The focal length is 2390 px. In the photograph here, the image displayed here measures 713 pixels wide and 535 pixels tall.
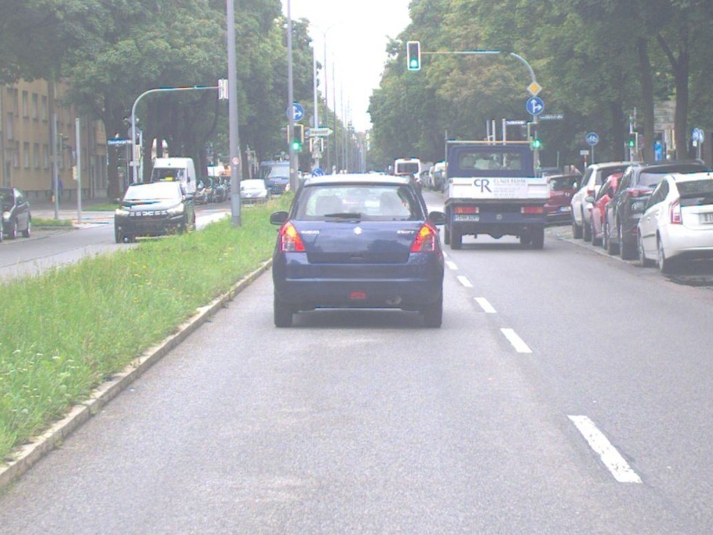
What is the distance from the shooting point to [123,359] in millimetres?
16330

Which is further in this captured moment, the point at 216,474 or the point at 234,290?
the point at 234,290

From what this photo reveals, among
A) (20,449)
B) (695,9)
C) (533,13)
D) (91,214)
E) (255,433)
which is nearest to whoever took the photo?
(20,449)

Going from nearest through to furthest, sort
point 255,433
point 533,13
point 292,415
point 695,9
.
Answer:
point 255,433, point 292,415, point 695,9, point 533,13

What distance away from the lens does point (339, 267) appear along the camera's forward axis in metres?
22.5

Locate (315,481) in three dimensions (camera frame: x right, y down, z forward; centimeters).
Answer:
(-20, 106, 1195)

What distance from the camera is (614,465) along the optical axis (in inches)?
497

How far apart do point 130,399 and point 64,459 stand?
3001 millimetres

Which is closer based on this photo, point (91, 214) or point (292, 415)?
point (292, 415)

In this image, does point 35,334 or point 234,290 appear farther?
point 234,290

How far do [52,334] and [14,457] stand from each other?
12.0ft

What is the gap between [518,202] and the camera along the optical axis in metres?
47.9

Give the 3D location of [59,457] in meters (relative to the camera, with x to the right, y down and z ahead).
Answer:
(-1.55, 0.98, 12.51)

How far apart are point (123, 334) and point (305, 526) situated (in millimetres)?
5953

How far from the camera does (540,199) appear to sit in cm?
4682

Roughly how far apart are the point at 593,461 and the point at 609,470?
0.58 ft

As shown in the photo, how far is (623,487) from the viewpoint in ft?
38.0

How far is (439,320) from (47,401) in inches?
450

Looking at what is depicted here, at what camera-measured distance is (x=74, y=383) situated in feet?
45.2

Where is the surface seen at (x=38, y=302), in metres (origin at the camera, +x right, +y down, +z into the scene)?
(-2.42, 0.27, 18.22)

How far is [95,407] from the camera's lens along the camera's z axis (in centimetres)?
1439

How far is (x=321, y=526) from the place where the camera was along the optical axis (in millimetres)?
10377

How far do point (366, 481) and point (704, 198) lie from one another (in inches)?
964
